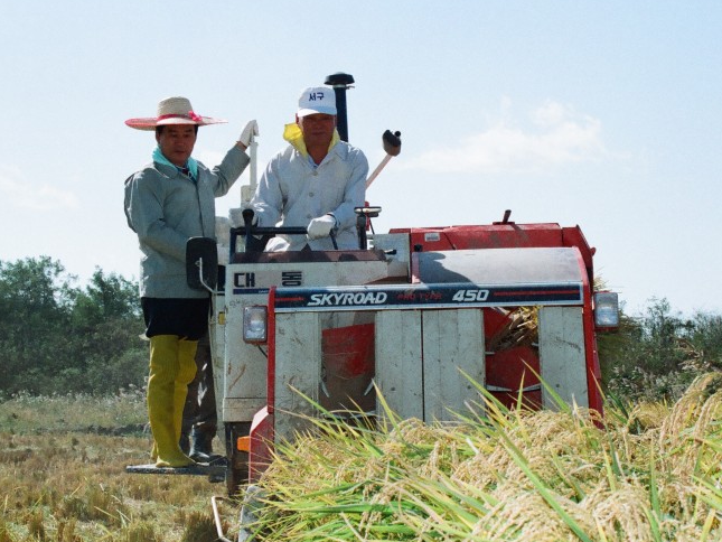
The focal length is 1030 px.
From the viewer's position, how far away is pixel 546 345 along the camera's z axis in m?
5.02

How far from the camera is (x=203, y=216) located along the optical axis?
6.75m

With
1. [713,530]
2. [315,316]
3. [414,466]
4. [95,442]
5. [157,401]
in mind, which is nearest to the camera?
[713,530]

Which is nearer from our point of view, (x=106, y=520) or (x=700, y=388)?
(x=700, y=388)

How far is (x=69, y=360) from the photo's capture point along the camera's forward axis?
1281 inches

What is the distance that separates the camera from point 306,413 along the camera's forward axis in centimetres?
492

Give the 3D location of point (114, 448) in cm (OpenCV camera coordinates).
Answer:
(-283, 204, 1200)

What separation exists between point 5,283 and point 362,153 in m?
33.0

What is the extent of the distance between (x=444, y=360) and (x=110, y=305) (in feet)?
111

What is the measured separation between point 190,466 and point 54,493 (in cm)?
212

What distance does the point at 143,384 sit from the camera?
25285 millimetres

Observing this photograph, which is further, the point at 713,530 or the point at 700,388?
the point at 700,388

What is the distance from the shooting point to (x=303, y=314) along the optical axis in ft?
16.5

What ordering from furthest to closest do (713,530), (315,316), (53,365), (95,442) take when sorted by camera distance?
(53,365), (95,442), (315,316), (713,530)

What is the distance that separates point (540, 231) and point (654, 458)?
18.5 feet

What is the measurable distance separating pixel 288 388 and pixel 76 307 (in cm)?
3360

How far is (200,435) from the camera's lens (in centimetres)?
686

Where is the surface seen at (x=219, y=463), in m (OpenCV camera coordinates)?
(-0.86, 1.17, 6.33)

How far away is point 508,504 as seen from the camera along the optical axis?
8.32ft

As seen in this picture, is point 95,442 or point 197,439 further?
point 95,442

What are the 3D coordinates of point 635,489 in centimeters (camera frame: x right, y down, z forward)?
(70, 56, 259)

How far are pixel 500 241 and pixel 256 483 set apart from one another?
434 cm

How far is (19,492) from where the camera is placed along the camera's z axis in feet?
25.5
